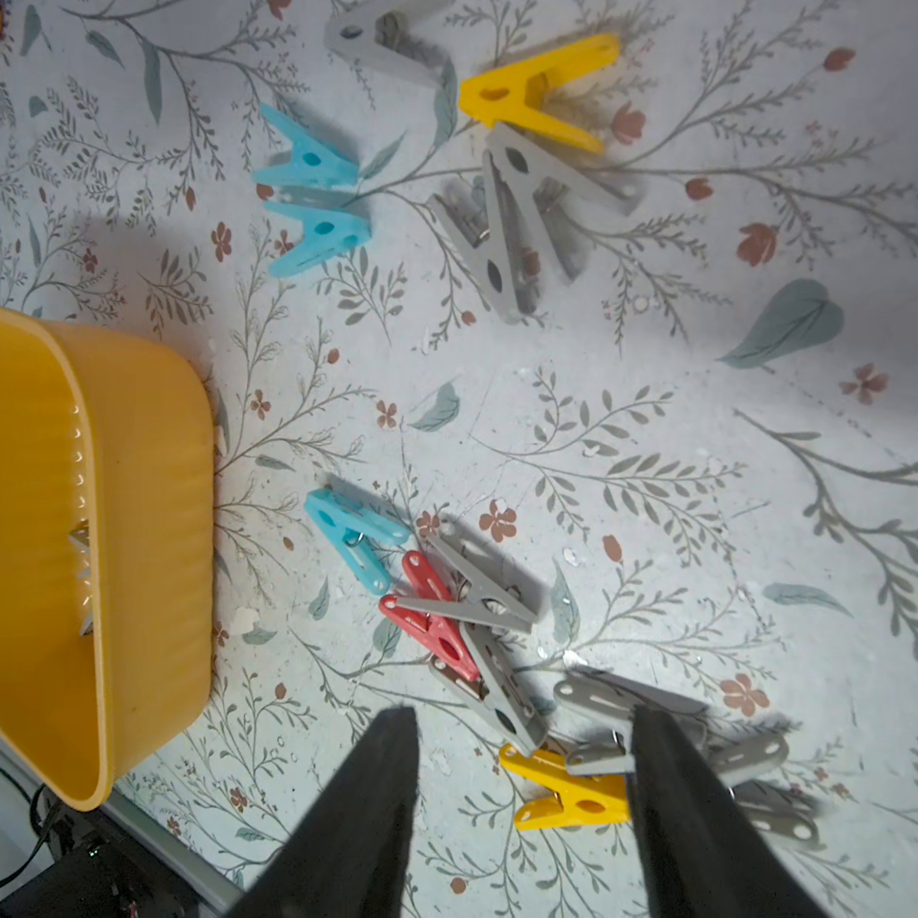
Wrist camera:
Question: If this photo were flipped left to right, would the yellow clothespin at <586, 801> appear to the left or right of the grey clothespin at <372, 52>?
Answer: Left.

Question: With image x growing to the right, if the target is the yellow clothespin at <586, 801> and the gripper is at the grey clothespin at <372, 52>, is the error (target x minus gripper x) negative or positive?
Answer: Positive.

